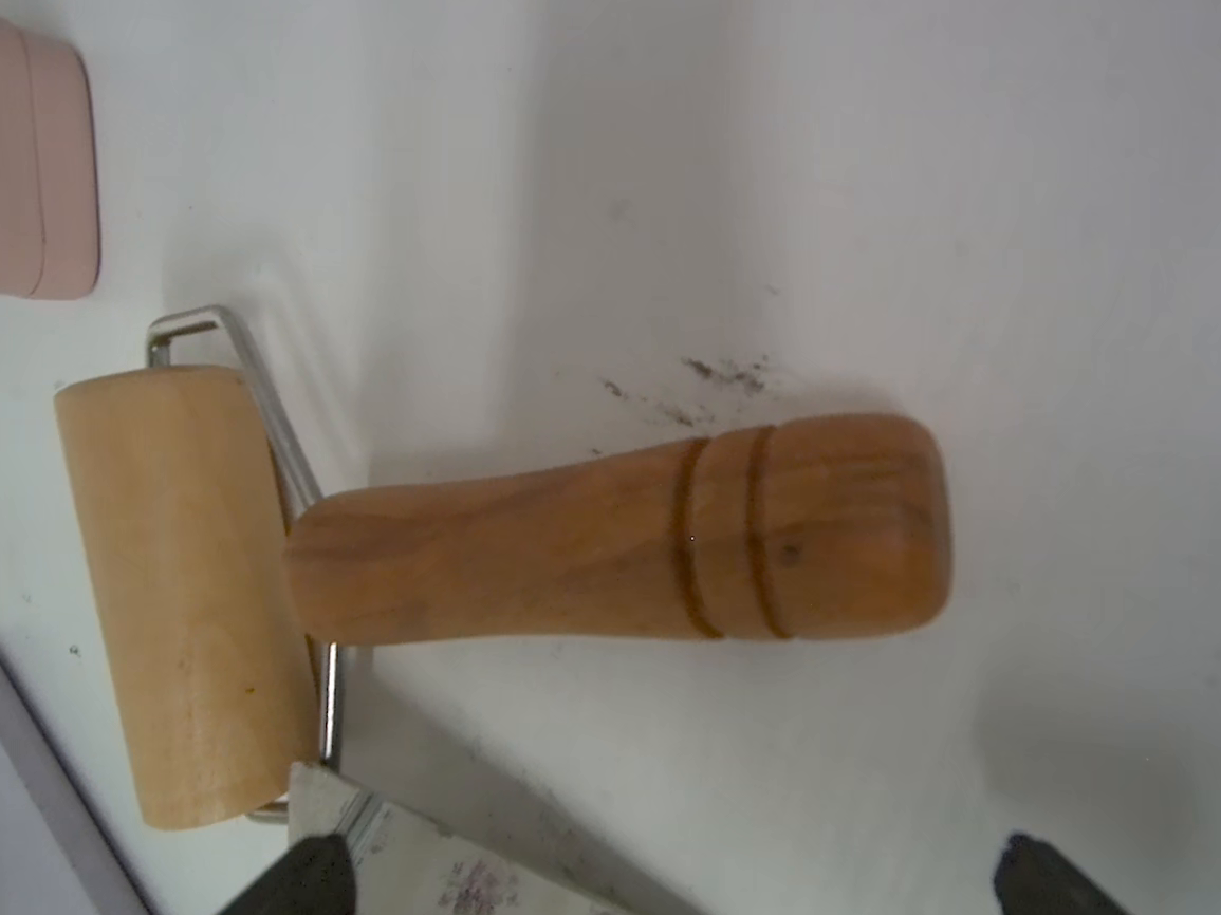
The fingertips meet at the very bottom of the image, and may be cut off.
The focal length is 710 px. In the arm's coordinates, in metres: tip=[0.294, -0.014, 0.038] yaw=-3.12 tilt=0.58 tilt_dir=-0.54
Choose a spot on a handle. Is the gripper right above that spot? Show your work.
Handle: at (774, 533)
Where the gripper would land: (761, 749)
Error right in the picture ≈ 0.010 m
Error up in the picture ≈ 0.044 m
Picture right, in the arm's axes = (cos(yaw), sin(yaw)) = (cos(-3.12), sin(-3.12)) = (-1.000, -0.022)
Picture up, in the arm's axes = (-sin(yaw), cos(yaw)) = (0.022, -1.000)
Move = error right * picture right + error up * picture up = 0.010 * (-1.000, -0.022) + 0.044 * (0.022, -1.000) = (-0.009, -0.044) m
New position = tip + move = (0.294, -0.014) + (-0.009, -0.044) = (0.285, -0.058) m
Distance to move = sqrt((-0.009)^2 + (-0.044)^2) = 0.045 m
Lined up (within 0.02 m)? 0.045 >= 0.02, so no
